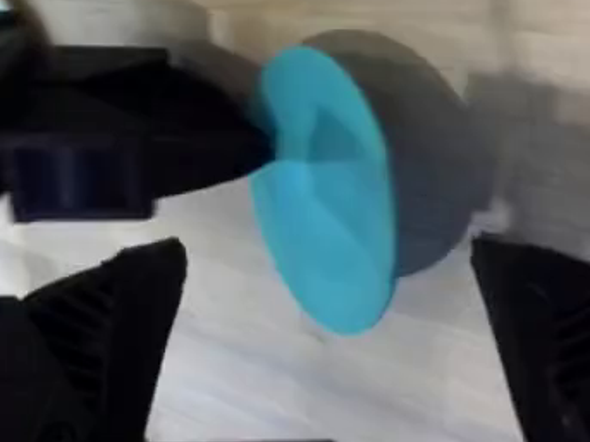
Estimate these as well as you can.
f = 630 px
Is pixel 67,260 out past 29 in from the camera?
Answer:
No
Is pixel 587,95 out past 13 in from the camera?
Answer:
No
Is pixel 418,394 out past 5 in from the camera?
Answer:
Yes
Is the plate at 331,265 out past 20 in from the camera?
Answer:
No
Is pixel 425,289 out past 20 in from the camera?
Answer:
No
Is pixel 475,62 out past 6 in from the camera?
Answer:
Yes
